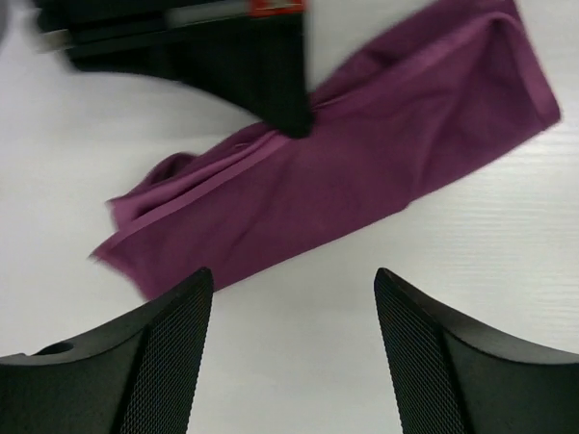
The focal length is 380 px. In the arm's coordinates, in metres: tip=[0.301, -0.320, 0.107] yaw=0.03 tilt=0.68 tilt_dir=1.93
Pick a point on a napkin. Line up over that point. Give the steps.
Napkin: pixel (329, 183)
Going straight down, the gripper lands at: (329, 232)
Offset right in the image: about 0.001 m
Offset up in the image: about 0.029 m
Image right, in the arm's axes = (cos(yaw), sin(yaw)) = (cos(0.03), sin(0.03)) = (1.000, 0.030)
Image up, in the arm's axes = (-sin(yaw), cos(yaw)) = (-0.030, 1.000)
Move = offset right * image right + offset up * image up = 0.001 * (1.000, 0.030) + 0.029 * (-0.030, 1.000) = (0.000, 0.029) m
Goal = tip + move = (0.301, -0.320) + (0.000, 0.029) = (0.301, -0.291) m
Length of the move = sqrt(0.000^2 + 0.029^2) = 0.029 m
Lined up to begin with (within 0.02 m)? 0.029 >= 0.02, so no
